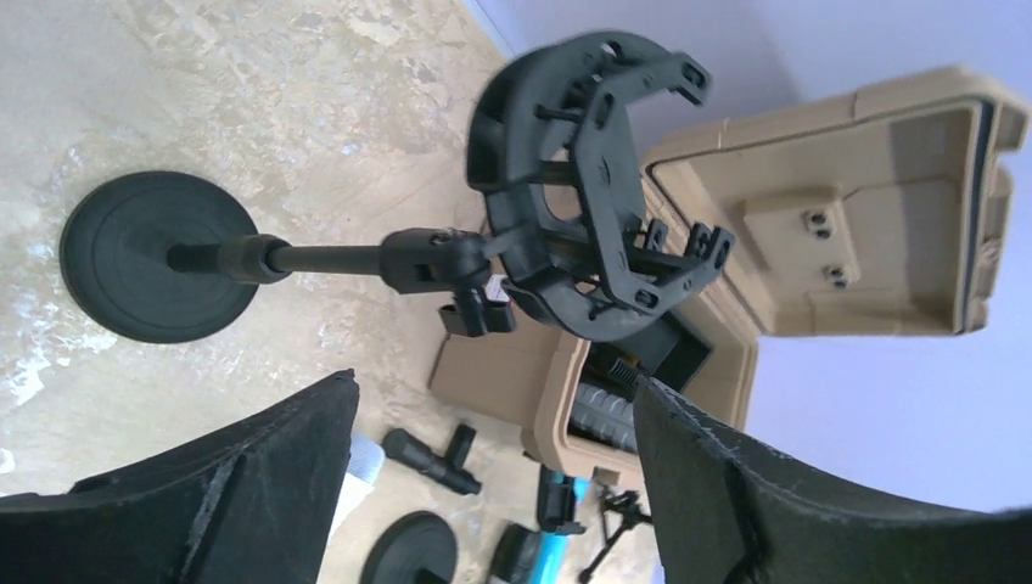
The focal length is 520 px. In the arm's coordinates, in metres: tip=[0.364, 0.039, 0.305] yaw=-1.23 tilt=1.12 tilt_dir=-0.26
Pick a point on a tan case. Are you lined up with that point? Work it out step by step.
Tan case: pixel (854, 183)
Where the gripper would land if it went straight down: (169, 329)
Error right in the image ≈ 0.414 m
Error up in the image ≈ 0.121 m
Image right, in the arm's axes = (cos(yaw), sin(yaw)) = (cos(-1.23), sin(-1.23)) = (0.334, -0.942)
Image up, in the arm's axes = (-sin(yaw), cos(yaw)) = (0.942, 0.334)
Move = error right * image right + error up * image up = 0.414 * (0.334, -0.942) + 0.121 * (0.942, 0.334) = (0.252, -0.350) m
Target = tip + move = (0.364, 0.039) + (0.252, -0.350) = (0.616, -0.311) m
Length of the move = sqrt(0.252^2 + (-0.350)^2) = 0.431 m
Lined up (within 0.02 m)? 0.431 >= 0.02, so no
